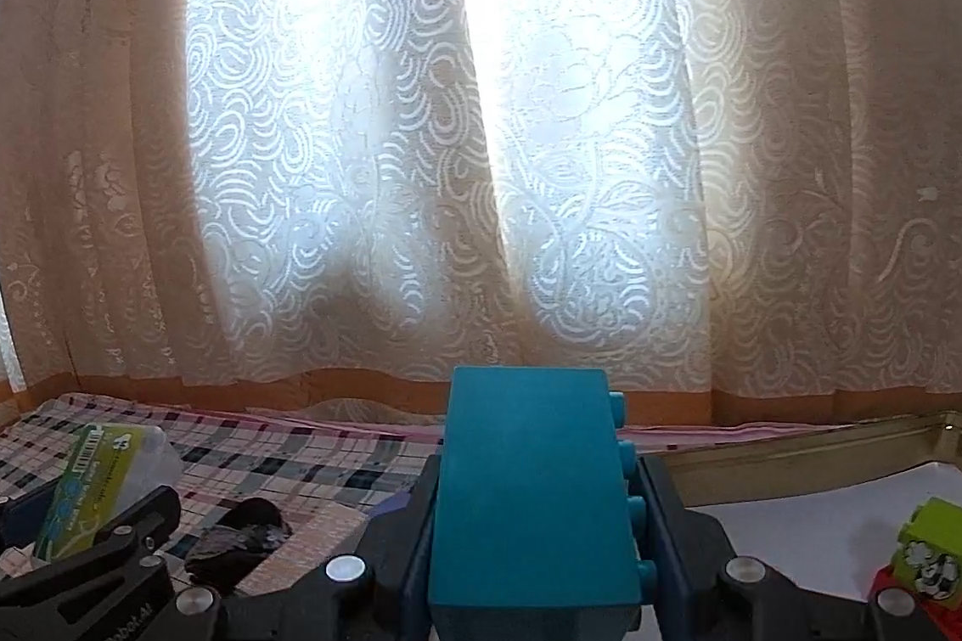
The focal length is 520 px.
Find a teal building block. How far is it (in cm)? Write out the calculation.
Pixel: (532, 507)
Edge pixels: (435, 510), (631, 512)
Size in pixels = √((631 − 435)² + (512 − 510)²) = 196 px
True size ≈ 3.8 cm
Depth = focal length × true size ÷ size in pixels = 520 × 3.8 ÷ 196 = 10.1 cm
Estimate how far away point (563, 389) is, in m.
0.124
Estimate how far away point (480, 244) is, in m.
0.361
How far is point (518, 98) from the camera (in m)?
0.332
